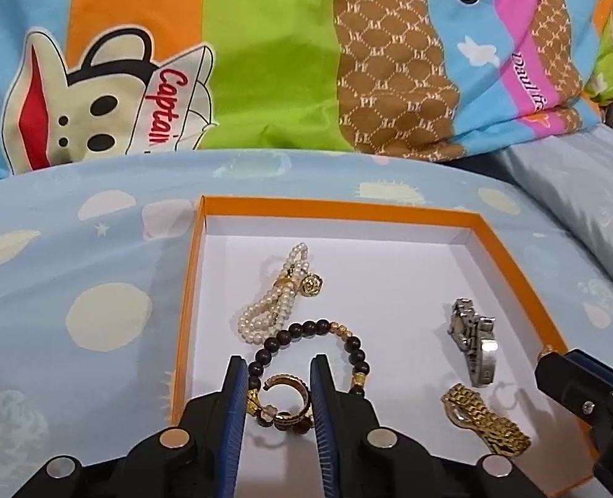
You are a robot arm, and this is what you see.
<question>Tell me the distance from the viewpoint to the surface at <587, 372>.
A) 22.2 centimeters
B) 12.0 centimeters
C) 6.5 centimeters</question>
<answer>B) 12.0 centimeters</answer>
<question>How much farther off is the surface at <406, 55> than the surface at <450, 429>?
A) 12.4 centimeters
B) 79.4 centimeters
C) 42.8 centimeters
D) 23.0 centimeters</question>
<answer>D) 23.0 centimeters</answer>
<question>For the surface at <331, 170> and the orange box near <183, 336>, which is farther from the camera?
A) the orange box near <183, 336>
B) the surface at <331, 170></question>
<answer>B) the surface at <331, 170></answer>
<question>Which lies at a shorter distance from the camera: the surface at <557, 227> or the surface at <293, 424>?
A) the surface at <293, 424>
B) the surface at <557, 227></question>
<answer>A) the surface at <293, 424></answer>
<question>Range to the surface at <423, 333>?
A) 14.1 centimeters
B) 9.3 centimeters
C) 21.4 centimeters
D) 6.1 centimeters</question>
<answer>C) 21.4 centimeters</answer>
